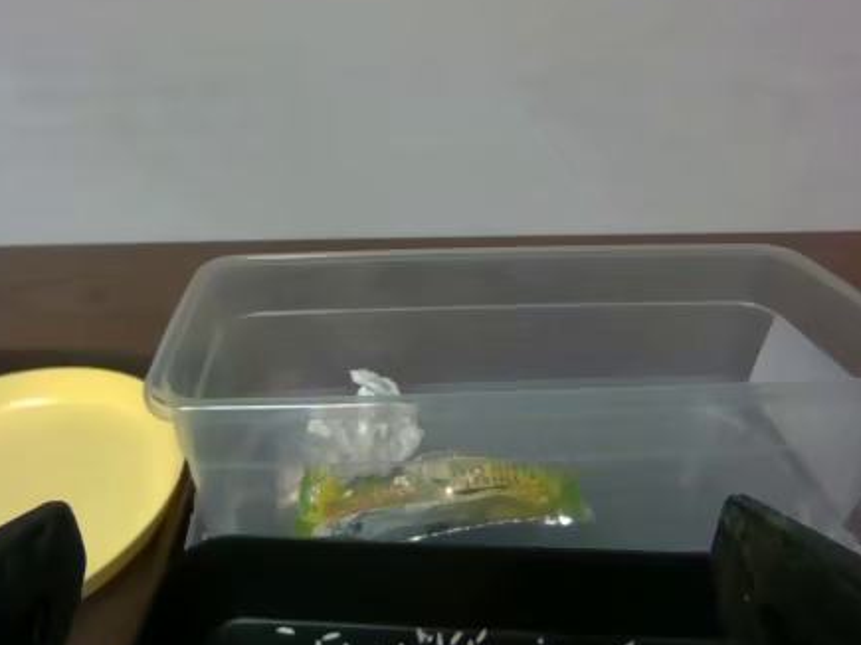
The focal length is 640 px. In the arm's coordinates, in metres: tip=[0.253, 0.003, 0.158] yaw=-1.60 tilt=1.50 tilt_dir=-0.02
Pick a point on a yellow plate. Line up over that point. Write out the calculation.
Yellow plate: pixel (30, 438)
Spot straight below the gripper: below the picture
Error right in the picture ≈ -0.212 m
Error up in the picture ≈ 0.221 m
Picture right, in the arm's axes = (cos(yaw), sin(yaw)) = (cos(-1.60), sin(-1.60)) = (-0.029, -1.000)
Picture up, in the arm's axes = (-sin(yaw), cos(yaw)) = (1.000, -0.029)
Move = error right × picture right + error up × picture up = -0.212 × (-0.029, -1.000) + 0.221 × (1.000, -0.029) = (0.227, 0.206) m
Target = tip + move = (0.253, 0.003) + (0.227, 0.206) = (0.480, 0.209) m
Length of the move = √(0.227² + 0.206²) = 0.307 m
Already lined up (within 0.02 m)? 0.307 ≥ 0.02, so no
